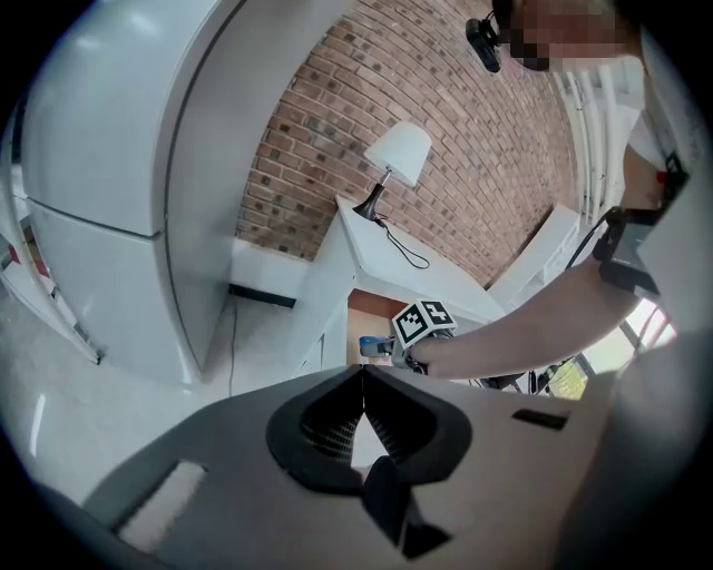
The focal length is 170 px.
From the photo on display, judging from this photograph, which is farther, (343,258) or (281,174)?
(281,174)

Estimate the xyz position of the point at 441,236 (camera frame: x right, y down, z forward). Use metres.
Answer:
(0.548, -0.300, 1.033)

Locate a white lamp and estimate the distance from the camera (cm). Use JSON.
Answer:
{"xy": [396, 157], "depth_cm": 45.4}

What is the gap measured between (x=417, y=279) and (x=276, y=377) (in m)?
0.791

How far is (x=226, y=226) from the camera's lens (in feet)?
1.716

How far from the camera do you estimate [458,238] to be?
1076mm

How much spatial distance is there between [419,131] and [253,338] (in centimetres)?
114.9

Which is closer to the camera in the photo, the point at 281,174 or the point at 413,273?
the point at 413,273

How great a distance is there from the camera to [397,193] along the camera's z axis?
0.795 metres

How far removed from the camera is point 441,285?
0.494 m

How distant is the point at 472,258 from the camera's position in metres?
1.244

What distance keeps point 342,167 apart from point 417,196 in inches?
16.58

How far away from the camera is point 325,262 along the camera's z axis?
62.4 centimetres

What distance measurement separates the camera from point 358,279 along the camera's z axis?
1.230 feet

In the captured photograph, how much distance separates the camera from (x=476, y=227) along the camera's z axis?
1.043m

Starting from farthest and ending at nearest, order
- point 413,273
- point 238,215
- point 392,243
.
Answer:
point 238,215 → point 392,243 → point 413,273

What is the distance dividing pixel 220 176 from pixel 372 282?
0.473m

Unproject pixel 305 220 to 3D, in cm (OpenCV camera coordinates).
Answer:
(-26.2, -30.0, 78.4)
